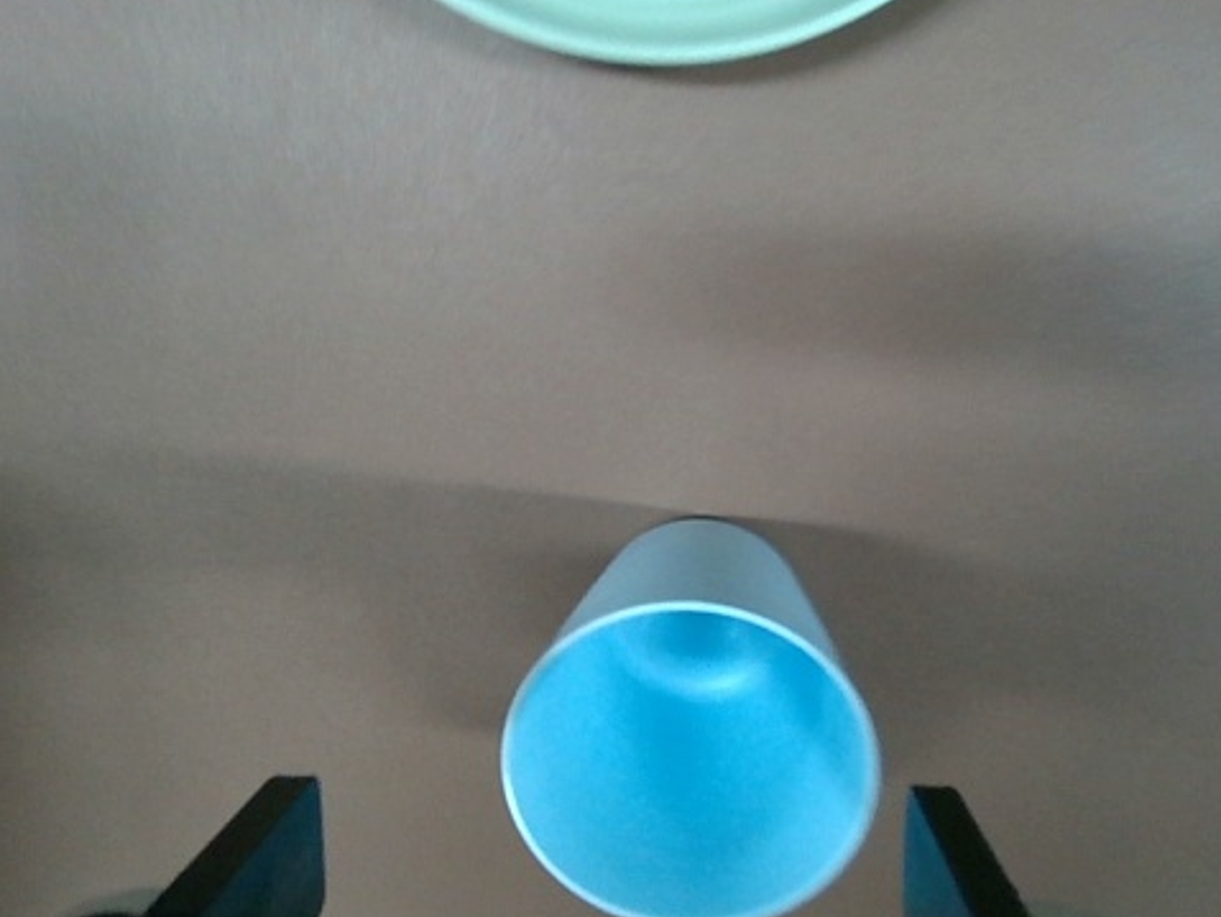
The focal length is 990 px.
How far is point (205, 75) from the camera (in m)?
0.248
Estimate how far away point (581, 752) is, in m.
0.243
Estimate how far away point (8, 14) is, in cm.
24.6
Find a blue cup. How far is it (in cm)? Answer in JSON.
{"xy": [688, 759], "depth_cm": 26.3}
